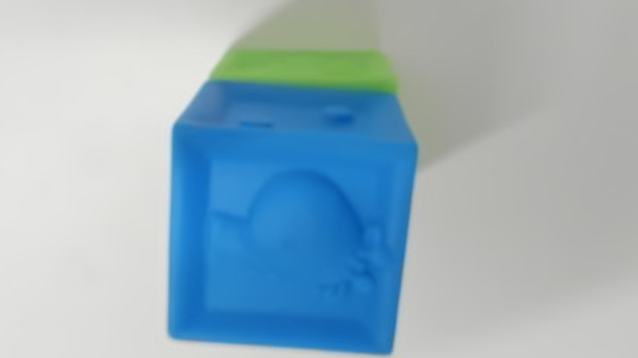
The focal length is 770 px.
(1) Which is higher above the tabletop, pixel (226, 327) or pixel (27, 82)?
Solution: The one that's higher is pixel (226, 327).
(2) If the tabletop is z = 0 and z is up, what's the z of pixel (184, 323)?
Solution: Pixel (184, 323) is 104 mm above the tabletop.
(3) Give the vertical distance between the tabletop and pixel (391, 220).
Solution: Measured up from the tabletop, pixel (391, 220) is at 104 mm.
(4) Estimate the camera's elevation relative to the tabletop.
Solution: The camera is 267 mm above the tabletop.
